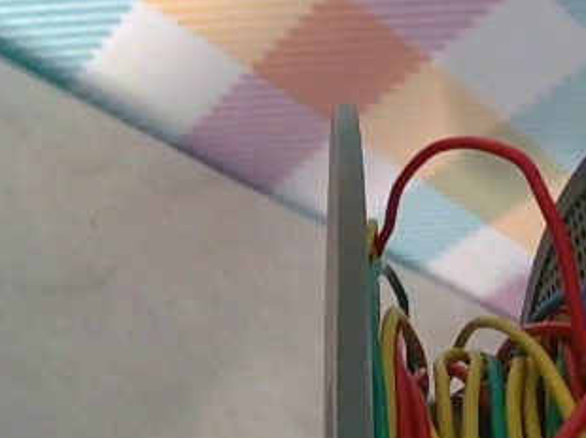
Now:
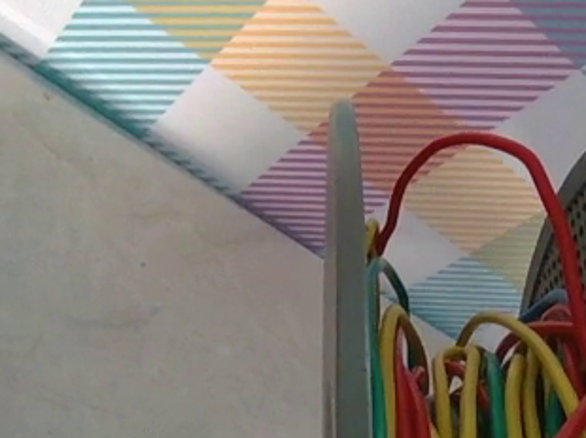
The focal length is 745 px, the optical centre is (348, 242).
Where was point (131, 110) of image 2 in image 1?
[54, 56]
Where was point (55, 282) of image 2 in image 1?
[1, 248]
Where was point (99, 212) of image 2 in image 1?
[36, 169]
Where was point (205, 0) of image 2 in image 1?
out of view
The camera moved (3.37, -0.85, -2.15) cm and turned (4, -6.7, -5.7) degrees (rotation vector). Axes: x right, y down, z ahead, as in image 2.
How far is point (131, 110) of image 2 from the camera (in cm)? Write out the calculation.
Same point in image 1: (54, 56)
Lens distortion: small
Without the rotation = (54, 56) rotated by (-4, 6.7, 5.7) degrees = (170, 94)
Shift in x = 170 − 131 = 39 px
Pixels from centre = 170 − 348 = -178 px
Depth = (focal length × move right − pixels from centre × move ahead) / shift = (745 × 3.37 − (-178) × (-2.15)) / 39 = (2510.65 − 382.7) / 39 = 2127.95 / 39 = 54.6 cm
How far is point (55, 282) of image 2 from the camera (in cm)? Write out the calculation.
Same point in image 1: (1, 248)
Lens distortion: small
Without the rotation = (1, 248) rotated by (-4, 6.7, 5.7) degrees = (100, 270)
Shift in x = 100 − 55 = 45 px
Pixels from centre = 100 − 348 = -248 px
Depth = (focal length × move right − pixels from centre × move ahead) / shift = (745 × 3.37 − (-248) × (-2.15)) / 45 = (2510.65 − 533.2) / 45 = 1977.45 / 45 = 43.9 cm
